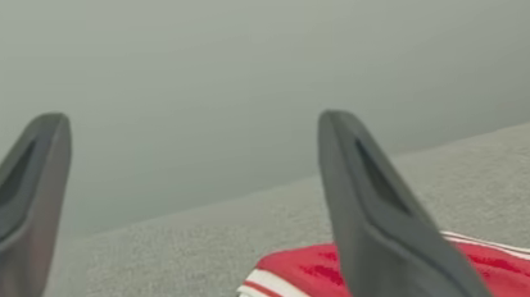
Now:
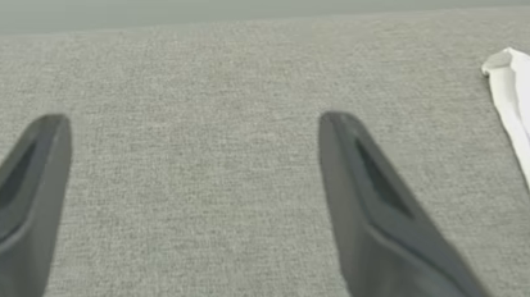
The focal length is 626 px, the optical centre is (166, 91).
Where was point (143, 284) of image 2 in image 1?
out of view
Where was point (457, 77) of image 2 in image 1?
hidden
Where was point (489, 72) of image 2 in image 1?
hidden
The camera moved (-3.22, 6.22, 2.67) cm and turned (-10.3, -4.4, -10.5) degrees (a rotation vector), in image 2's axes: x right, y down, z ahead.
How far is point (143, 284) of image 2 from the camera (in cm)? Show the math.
In image 1: out of view, so can't triangulate
Depth by eye ≈ 21.8 cm
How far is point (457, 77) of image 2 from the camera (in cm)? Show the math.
In image 1: hidden, so can't triangulate
Depth by eye ≈ 31.7 cm
